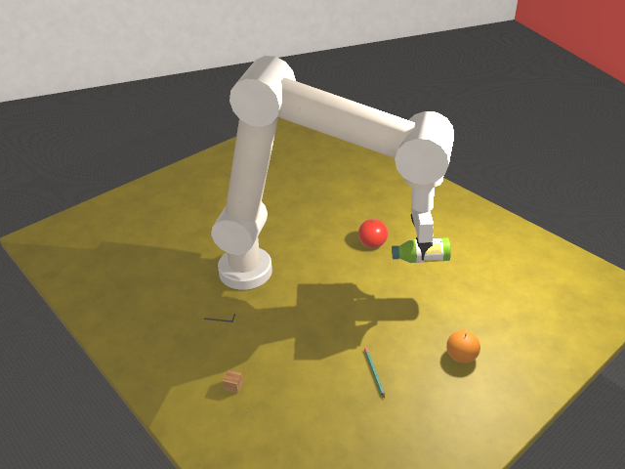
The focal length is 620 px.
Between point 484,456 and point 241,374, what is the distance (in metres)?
0.491

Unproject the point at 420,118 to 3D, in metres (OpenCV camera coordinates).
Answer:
(0.207, -0.222, 1.198)

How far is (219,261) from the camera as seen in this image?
1.532m

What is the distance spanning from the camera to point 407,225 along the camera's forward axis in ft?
5.520

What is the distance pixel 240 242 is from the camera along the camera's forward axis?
141.3 centimetres

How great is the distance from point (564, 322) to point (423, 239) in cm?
40.6

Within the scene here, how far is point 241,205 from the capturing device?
4.482 feet

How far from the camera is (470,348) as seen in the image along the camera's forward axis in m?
1.274

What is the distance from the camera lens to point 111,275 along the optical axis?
155.0cm

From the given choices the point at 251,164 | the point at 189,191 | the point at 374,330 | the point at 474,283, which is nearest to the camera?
the point at 251,164

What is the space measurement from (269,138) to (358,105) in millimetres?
197

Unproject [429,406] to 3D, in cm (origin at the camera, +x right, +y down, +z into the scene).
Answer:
(22.9, 33.9, 123.0)

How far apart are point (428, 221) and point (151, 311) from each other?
0.669 metres

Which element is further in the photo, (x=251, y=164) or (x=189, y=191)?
(x=189, y=191)

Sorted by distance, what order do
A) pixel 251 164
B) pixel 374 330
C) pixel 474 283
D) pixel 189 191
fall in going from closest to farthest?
pixel 251 164, pixel 374 330, pixel 474 283, pixel 189 191

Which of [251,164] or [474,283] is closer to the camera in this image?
[251,164]

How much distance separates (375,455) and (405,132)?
601mm

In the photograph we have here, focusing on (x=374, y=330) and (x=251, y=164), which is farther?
(x=374, y=330)

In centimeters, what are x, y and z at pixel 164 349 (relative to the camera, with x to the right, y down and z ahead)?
(-32.2, 25.0, 135.9)

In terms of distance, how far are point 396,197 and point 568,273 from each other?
50.3 cm

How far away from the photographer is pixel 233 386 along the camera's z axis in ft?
4.111

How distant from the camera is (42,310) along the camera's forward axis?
257.0 cm

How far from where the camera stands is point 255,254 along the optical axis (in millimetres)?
1482
